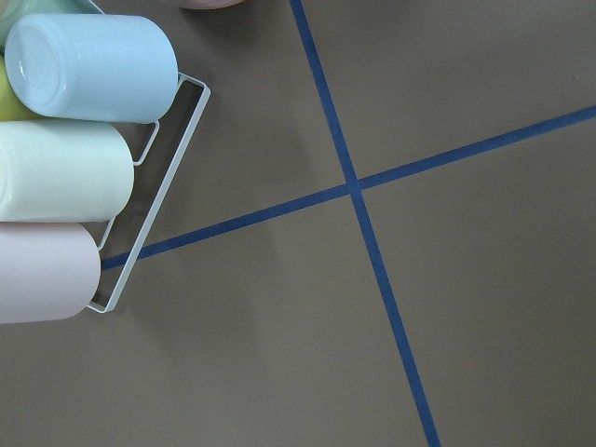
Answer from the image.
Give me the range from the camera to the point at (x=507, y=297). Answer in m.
approx. 0.359 meters
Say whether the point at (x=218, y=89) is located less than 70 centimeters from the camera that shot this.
yes
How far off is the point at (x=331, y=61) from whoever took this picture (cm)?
approx. 38.4 centimeters
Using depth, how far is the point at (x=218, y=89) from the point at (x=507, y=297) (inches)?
approx. 12.2 inches
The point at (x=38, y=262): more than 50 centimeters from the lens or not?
no
